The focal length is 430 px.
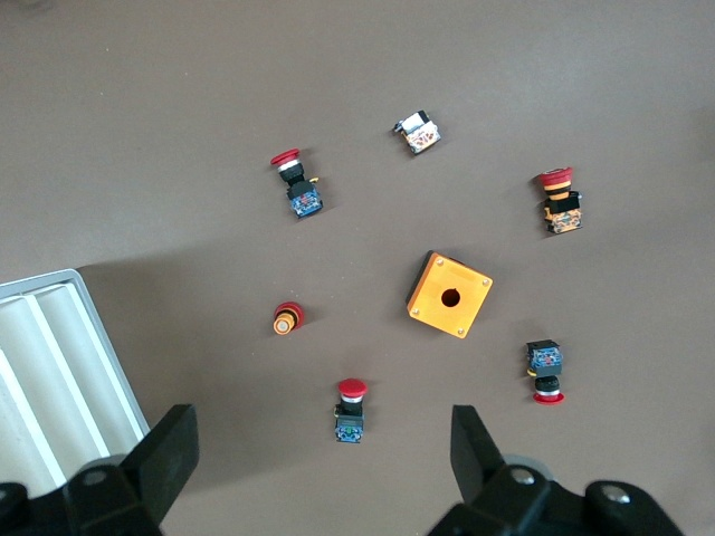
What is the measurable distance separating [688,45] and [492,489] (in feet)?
2.037

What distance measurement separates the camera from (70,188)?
542mm

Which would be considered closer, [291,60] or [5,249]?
[291,60]

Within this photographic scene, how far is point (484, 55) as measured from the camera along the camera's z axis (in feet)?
1.668

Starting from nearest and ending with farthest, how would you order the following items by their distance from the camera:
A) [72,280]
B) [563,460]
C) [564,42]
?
[564,42] → [72,280] → [563,460]

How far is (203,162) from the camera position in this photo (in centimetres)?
53.4

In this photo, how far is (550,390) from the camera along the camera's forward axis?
1.816ft

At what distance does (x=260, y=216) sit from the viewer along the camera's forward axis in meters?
0.545

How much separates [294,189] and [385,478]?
0.416 meters

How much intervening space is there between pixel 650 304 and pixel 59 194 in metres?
0.772

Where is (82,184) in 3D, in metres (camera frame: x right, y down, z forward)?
(-0.351, -0.111, 0.541)

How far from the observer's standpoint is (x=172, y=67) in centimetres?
51.5

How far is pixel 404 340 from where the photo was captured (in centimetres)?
57.1

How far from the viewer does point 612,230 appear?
1.779 feet

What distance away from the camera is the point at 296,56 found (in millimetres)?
511

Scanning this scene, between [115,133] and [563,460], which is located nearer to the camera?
[115,133]

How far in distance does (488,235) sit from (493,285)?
65mm

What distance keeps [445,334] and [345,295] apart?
140mm

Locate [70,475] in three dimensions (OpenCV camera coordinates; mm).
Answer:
(-315, 220, 466)

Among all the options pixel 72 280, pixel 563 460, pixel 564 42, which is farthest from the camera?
pixel 563 460

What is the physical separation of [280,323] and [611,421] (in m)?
0.467

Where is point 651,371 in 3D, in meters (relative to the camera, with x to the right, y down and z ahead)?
(0.390, 0.132, 0.574)

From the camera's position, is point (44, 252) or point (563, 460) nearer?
point (44, 252)
